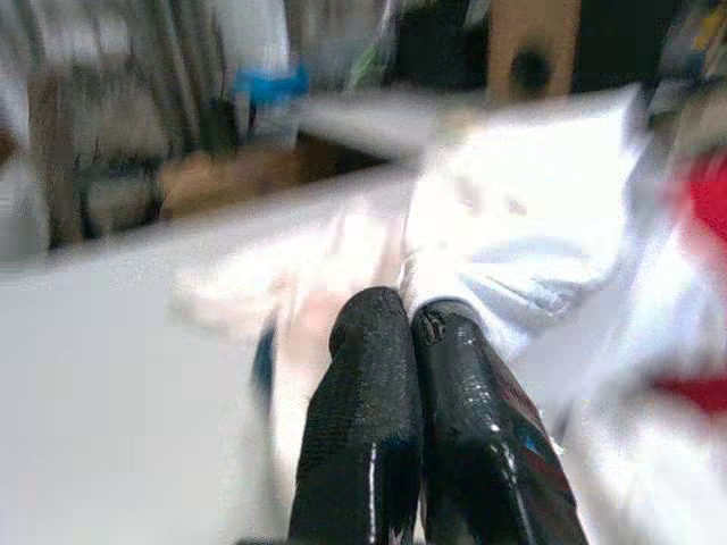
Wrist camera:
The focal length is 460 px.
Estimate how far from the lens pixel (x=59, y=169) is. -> Approximately 103.9 centimeters
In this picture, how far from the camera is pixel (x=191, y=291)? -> Approximately 44.9 centimeters
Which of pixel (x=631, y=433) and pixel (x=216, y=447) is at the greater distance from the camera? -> Pixel (x=216, y=447)
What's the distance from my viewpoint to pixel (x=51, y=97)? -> Approximately 100.6 centimeters
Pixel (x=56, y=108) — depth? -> Approximately 100.8 centimeters
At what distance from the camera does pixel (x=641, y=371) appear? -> Approximately 22.7 centimeters
